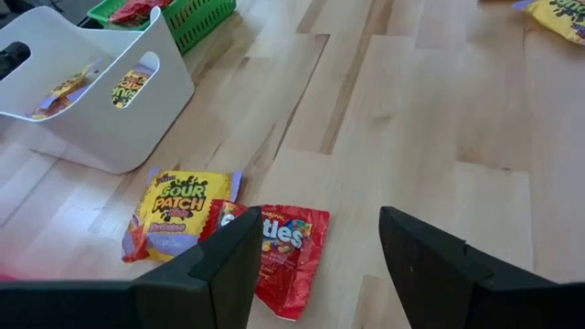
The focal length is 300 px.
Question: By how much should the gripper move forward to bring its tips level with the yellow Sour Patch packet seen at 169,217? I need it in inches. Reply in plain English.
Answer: Along the gripper's pointing direction, the yellow Sour Patch packet seen at 169,217 lies ahead of the fingertips by 3.4 inches.

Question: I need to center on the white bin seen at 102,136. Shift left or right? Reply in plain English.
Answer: The side of the gripper that the white bin seen at 102,136 is on is the left.

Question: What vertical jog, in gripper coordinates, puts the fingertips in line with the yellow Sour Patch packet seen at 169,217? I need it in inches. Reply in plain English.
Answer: The TCP, moving up or down in gripper coordinates to center on the yellow Sour Patch packet seen at 169,217, needs to go 1.9 inches down.

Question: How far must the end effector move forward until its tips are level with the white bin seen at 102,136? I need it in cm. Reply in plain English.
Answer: The axial distance from the jaws to the white bin seen at 102,136 is 12.3 centimeters.

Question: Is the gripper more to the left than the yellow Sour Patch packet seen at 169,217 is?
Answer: no

